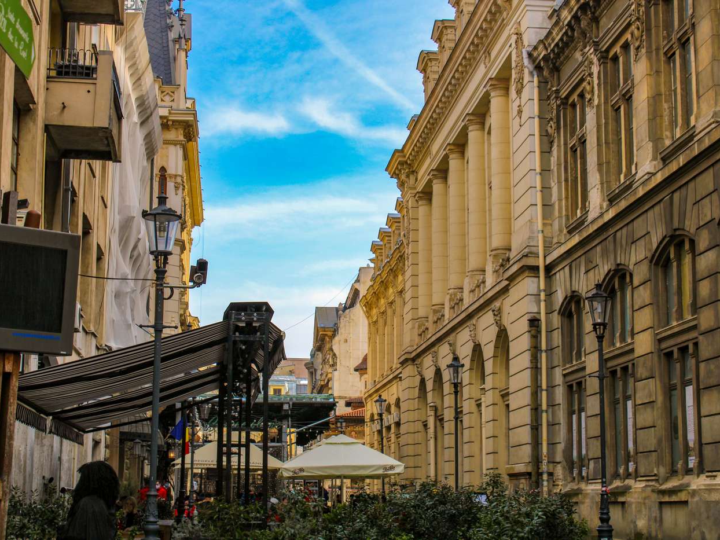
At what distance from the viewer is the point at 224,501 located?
660 inches

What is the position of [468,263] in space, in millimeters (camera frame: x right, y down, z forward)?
(3929, -230, 39478)

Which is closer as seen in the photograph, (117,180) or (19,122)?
(19,122)

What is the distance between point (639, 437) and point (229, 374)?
8.76 metres

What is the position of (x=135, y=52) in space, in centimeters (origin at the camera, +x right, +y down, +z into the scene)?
(-698, -674, 3392)

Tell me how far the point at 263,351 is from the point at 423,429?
30753 mm

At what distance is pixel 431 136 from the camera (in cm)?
4617

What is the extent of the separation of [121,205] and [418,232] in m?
18.6

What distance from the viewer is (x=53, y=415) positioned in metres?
19.1

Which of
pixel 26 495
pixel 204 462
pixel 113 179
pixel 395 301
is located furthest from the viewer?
pixel 395 301

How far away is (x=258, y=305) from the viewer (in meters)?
18.2

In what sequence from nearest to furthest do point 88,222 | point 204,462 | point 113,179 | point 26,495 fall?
1. point 26,495
2. point 88,222
3. point 113,179
4. point 204,462

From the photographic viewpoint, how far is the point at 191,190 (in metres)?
73.2

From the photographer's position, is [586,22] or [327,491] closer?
[586,22]

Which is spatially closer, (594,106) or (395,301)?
(594,106)

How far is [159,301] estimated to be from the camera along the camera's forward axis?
50.4ft

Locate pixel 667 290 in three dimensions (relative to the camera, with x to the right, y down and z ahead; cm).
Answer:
(591, 39, 2092)

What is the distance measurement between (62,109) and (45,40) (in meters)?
1.14

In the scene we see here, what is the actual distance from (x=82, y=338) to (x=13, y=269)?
627 inches

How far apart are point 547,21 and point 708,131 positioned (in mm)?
13054

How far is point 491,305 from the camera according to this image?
34.4 m

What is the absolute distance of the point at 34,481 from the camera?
1817cm

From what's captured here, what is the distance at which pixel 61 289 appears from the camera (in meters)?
9.35
